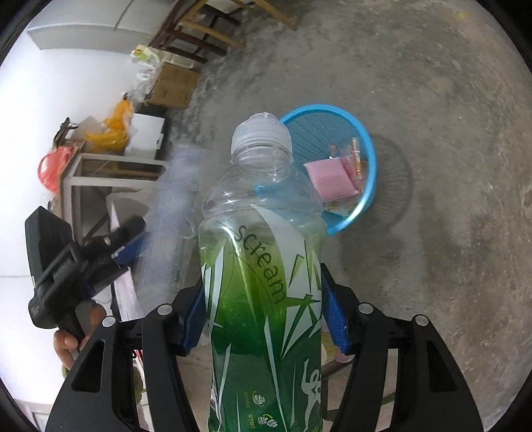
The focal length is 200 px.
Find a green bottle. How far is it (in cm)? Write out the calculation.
Location: (263, 231)
Endpoints: (202, 272), (320, 272)
Apparent size = 320 - 202 = 118 px
Physical size ≈ 5.7 cm
Depth = focal length · physical size / apparent size = 200 · 5.7 / 118 = 9.7 cm
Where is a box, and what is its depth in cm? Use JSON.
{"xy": [176, 83], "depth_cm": 102.9}
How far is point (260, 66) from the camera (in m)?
0.713
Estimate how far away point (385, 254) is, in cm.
43.6
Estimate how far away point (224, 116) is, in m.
0.872
